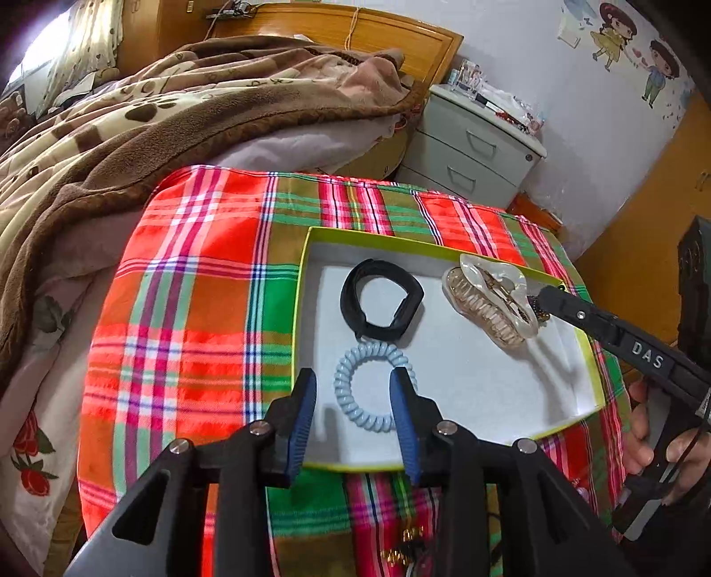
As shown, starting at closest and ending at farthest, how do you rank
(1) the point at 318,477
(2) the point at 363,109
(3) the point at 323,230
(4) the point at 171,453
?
(4) the point at 171,453, (1) the point at 318,477, (3) the point at 323,230, (2) the point at 363,109

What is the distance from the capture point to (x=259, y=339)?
16.4 cm

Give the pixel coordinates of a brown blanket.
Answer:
[133,124]

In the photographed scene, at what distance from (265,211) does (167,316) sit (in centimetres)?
12.0

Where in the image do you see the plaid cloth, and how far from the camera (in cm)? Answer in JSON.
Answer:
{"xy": [187, 311], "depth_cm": 15.7}

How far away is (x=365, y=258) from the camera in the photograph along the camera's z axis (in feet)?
0.67

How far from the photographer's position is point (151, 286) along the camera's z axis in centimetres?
15.5

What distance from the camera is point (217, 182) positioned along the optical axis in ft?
0.72

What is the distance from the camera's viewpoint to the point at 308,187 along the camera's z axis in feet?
0.83

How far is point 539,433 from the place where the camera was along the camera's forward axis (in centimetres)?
16.7

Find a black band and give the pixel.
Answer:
[381,298]

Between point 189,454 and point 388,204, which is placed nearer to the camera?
point 189,454

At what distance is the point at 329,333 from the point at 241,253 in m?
0.09

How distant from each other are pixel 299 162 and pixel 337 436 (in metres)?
0.43

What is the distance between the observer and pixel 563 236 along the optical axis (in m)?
0.96

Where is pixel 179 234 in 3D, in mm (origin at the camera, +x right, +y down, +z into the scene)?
(-140, -58, 186)

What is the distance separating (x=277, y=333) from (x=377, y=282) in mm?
87

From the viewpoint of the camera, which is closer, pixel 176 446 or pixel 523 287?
pixel 176 446

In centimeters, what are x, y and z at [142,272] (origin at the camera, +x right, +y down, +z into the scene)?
(-15.6, -2.5, 15.9)

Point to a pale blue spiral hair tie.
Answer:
(356, 369)

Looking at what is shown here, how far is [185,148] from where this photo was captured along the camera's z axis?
0.28 meters
